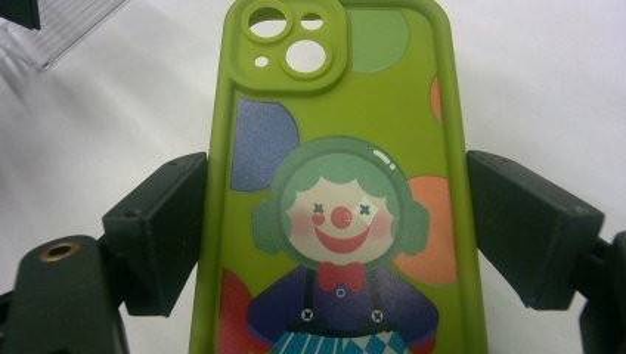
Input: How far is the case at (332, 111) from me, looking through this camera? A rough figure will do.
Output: Approximately 9 centimetres.
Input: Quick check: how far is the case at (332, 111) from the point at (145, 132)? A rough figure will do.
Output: Approximately 16 centimetres.
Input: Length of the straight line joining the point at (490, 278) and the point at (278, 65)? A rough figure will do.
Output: Approximately 12 centimetres.
